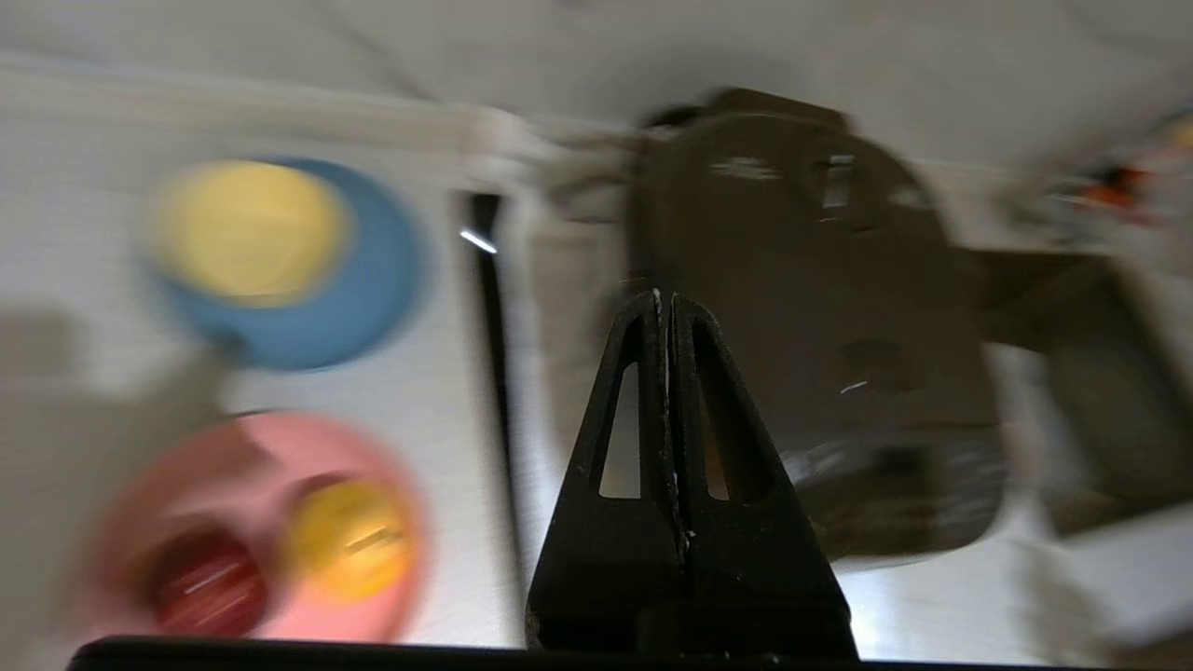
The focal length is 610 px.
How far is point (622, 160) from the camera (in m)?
0.644
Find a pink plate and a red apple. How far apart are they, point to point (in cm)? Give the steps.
Pink plate: at (234, 476), depth ≈ 41.4 cm
Red apple: at (209, 590), depth ≈ 31.5 cm
Difference across the image ≈ 6.0 cm
Depth difference = 41.4 - 31.5 = 9.9 cm
Straight-line distance = sqrt(difference across the image^2 + depth difference^2) = sqrt(6.0^2 + 9.9^2) = 11.6 cm
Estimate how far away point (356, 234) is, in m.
0.534
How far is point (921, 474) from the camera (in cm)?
37.4
